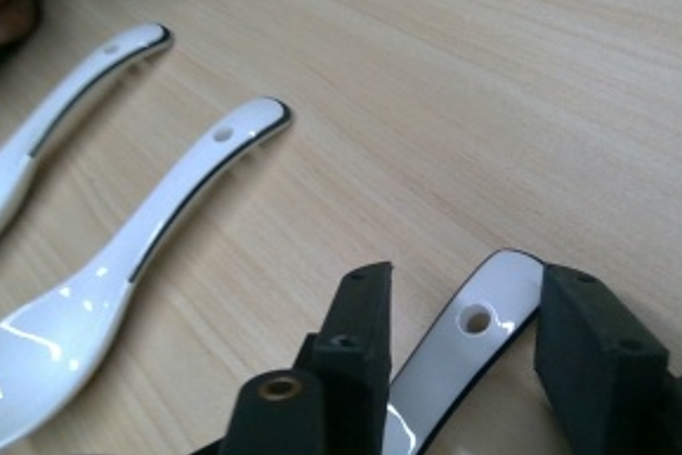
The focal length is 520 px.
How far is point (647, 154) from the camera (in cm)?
11.6
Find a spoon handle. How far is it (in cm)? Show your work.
Position in the image: (260, 119)
Opposite edges: (106, 272), (273, 100)
Apparent span = sqrt((273 - 106)^2 + (272 - 100)^2) = 240 px
True span ≈ 7.1 cm
Depth = focal length * true span / apparent span = 520 * 7.1 / 240 = 15.4 cm
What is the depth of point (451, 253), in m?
0.126
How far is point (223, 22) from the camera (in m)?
0.189
